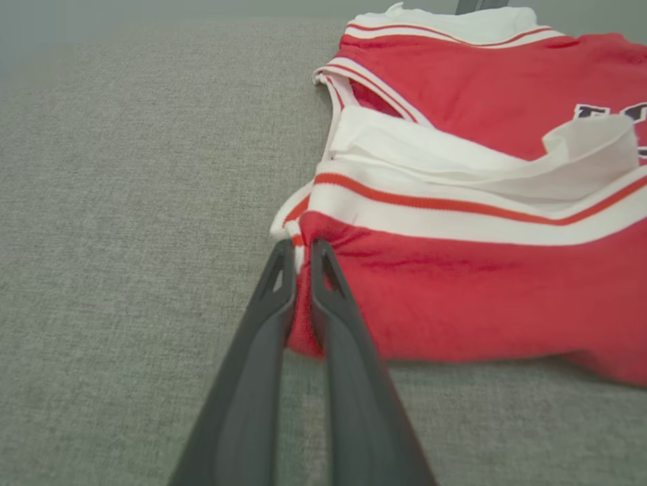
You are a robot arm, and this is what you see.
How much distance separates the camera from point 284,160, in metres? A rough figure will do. Roughly 0.17m.
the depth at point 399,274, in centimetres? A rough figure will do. The depth is 12cm.
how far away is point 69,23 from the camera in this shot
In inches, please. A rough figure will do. Around 22in.
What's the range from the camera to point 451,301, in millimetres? I'd estimate 116mm.
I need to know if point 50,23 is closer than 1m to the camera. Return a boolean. True
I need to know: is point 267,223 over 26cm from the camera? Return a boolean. False
